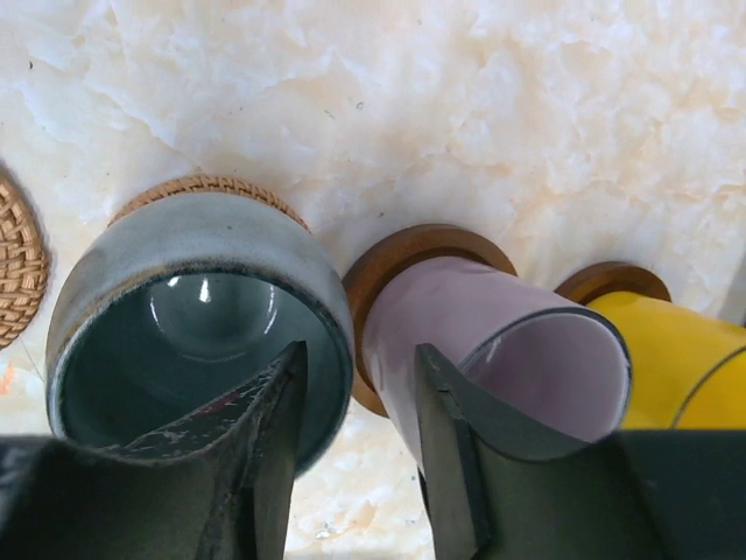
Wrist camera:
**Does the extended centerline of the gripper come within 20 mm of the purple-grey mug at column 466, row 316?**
No

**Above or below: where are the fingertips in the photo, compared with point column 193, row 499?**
The fingertips appear above point column 193, row 499 in the photo.

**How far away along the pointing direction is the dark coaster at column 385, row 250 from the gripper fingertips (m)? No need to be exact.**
Close to 0.07 m.

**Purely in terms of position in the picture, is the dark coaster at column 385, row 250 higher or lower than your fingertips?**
In the picture, the dark coaster at column 385, row 250 appears higher than the fingertips.

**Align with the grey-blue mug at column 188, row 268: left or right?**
For the grey-blue mug at column 188, row 268, it's left.

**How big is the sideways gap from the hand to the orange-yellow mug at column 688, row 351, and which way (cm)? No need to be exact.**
That's 15 cm right.

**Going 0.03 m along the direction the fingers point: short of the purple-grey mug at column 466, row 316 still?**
No

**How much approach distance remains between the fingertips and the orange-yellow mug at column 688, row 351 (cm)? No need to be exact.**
Approx. 3 cm.

